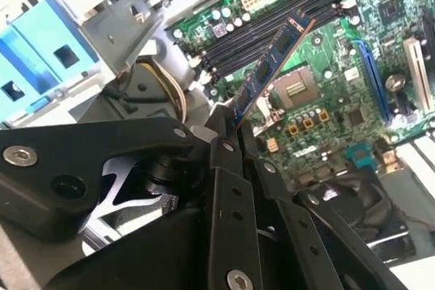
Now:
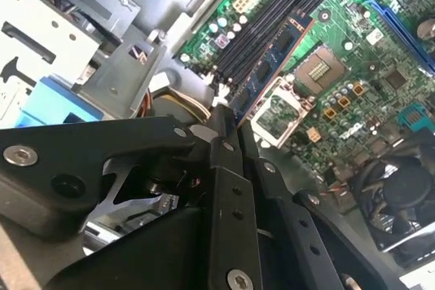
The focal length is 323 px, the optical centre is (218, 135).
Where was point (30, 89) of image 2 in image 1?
[27, 5]
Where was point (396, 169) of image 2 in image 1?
[335, 195]
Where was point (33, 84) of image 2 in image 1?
[34, 2]
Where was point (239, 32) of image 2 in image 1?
[239, 27]
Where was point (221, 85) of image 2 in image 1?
[204, 71]
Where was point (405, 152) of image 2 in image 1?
[346, 182]
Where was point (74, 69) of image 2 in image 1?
[85, 2]
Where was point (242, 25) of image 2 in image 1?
[243, 22]
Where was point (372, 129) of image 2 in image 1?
[323, 155]
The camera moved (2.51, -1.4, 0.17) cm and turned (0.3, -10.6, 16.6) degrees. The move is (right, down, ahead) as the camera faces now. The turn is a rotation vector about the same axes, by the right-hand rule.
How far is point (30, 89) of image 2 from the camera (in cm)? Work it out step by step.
Match in image 1: (27, 5)
Lens distortion: small
Corrected for the turn = (27, 5) rotated by (-0.3, 10.6, -16.6) degrees = (75, 65)
Parallax in x = 75 - 30 = 45 px
Pixels from centre = 75 - 218 = -143 px
Depth = (focal length · move right - pixels from centre · move ahead) / parallax = (323 · 2.51 - (-143) · 0.17) / 45 = (810.73 - (-24.31)) / 45 = 835.04 / 45 = 18.6 cm
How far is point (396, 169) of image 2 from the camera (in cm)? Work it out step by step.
Match in image 1: (335, 195)
Lens distortion: small
Corrected for the turn = (335, 195) rotated by (-0.3, 10.6, -16.6) degrees = (422, 154)
Parallax in x = 422 - 396 = 26 px
Pixels from centre = 422 - 218 = 204 px
Depth = (focal length · move right - pixels from centre · move ahead) / parallax = (323 · 2.51 - 204 · 0.17) / 26 = (810.73 - 34.68) / 26 = 776.05 / 26 = 29.8 cm
